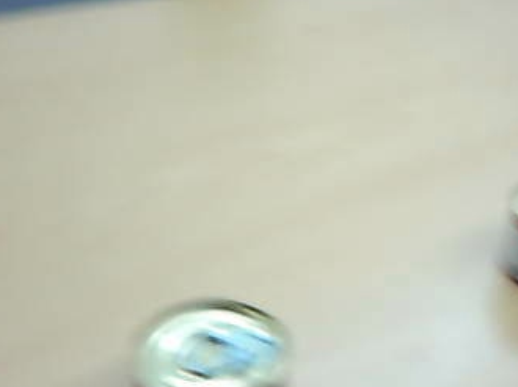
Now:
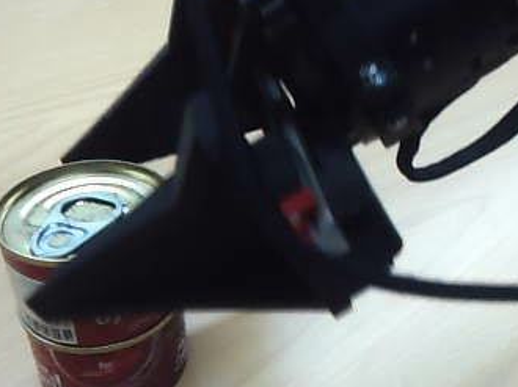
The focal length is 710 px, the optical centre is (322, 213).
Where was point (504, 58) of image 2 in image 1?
moved
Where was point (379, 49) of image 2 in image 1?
moved
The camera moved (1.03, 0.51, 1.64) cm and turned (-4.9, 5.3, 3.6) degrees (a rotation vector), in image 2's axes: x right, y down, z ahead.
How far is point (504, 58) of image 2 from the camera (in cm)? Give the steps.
Match in image 1: it moved, so can't triangulate
Estimated depth ≈ 20.6 cm
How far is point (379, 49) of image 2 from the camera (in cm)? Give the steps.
Match in image 1: it moved, so can't triangulate
Estimated depth ≈ 18.8 cm
